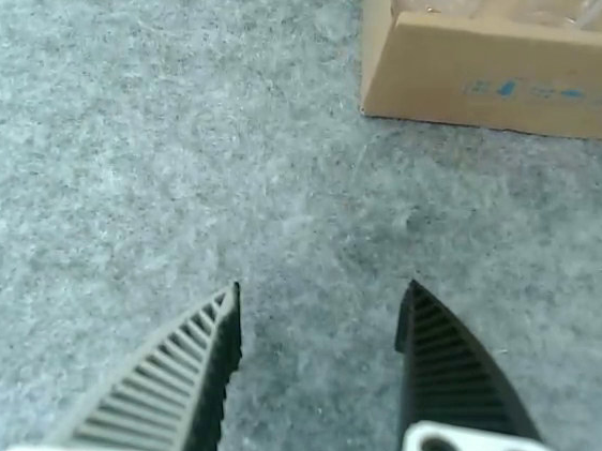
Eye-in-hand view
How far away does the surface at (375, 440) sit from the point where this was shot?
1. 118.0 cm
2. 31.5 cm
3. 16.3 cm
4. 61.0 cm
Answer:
3. 16.3 cm
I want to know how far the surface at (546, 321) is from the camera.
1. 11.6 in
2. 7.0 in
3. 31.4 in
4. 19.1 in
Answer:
2. 7.0 in
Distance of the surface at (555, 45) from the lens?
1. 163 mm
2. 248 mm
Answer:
1. 163 mm
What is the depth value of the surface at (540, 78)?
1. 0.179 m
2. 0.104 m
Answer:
1. 0.179 m
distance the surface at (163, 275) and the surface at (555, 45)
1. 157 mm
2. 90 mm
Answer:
1. 157 mm
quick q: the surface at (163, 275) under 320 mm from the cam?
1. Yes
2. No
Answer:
1. Yes
